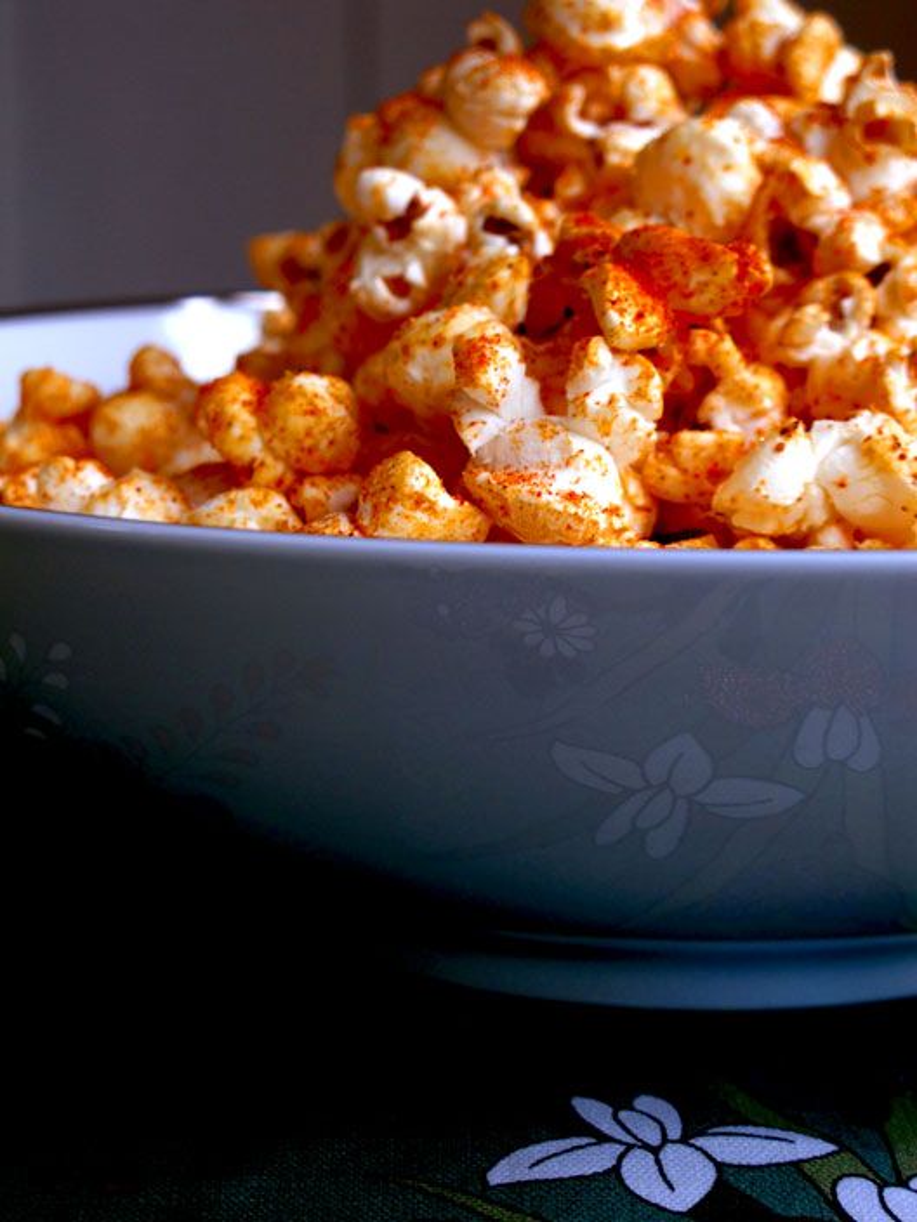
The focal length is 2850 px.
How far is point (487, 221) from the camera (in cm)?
53.4
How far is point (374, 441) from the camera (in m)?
0.516
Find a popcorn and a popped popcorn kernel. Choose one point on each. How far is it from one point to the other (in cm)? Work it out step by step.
Popcorn: pixel (549, 485), depth ≈ 46.3 cm
Popped popcorn kernel: pixel (415, 505), depth ≈ 46.8 cm
Gap in the image plane ≈ 2.2 cm
Depth gap = 46.8 − 46.3 = 0.5 cm
Total distance = √(gap in the image plane² + depth gap²) = √(2.2² + 0.5²) = 2.3 cm
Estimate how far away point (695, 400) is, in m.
0.510
